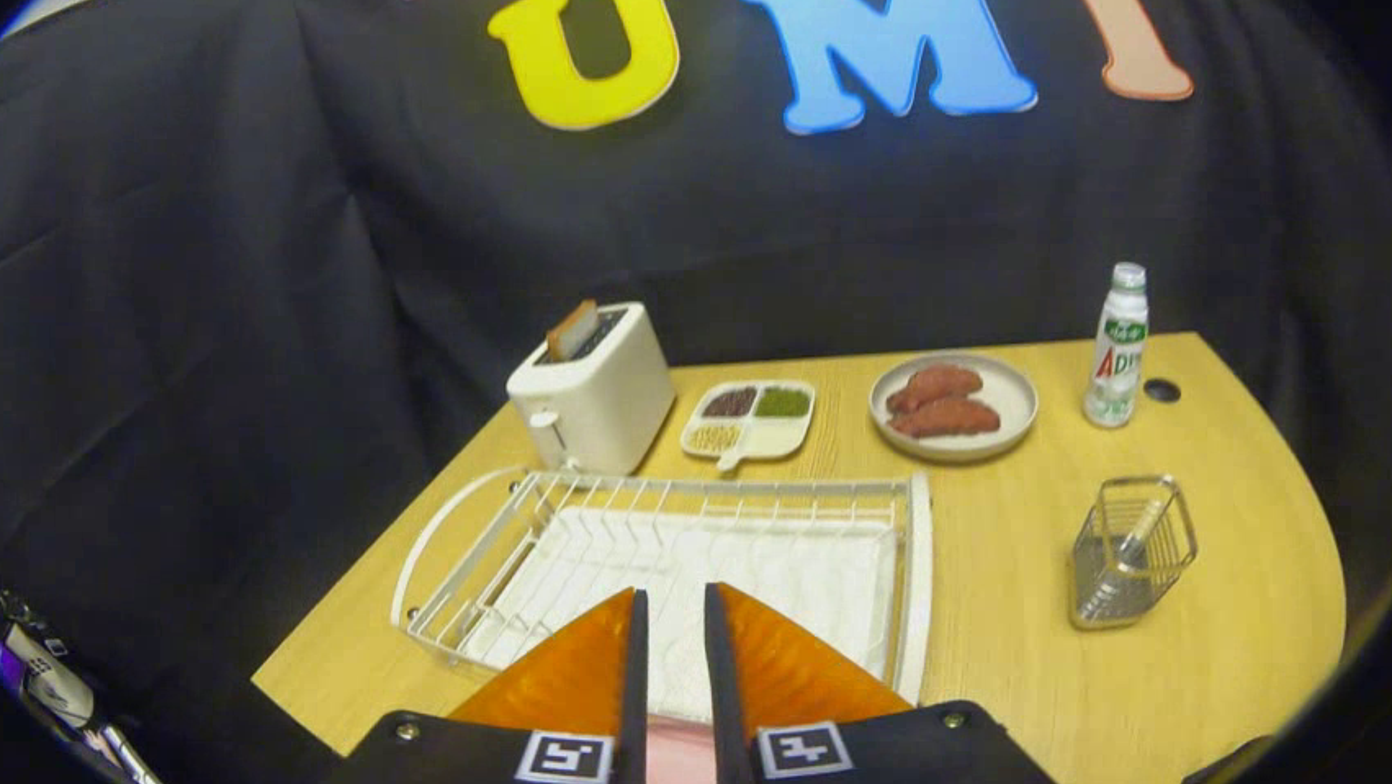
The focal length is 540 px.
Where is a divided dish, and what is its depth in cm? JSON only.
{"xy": [751, 418], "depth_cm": 66.0}
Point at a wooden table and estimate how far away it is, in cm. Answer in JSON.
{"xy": [1018, 657], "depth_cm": 28.0}
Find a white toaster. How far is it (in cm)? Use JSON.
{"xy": [592, 395], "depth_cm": 57.1}
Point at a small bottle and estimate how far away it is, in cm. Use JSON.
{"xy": [1119, 344], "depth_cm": 40.1}
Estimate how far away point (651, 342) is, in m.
0.715
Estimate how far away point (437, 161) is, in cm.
77.0
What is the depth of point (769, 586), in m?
0.417
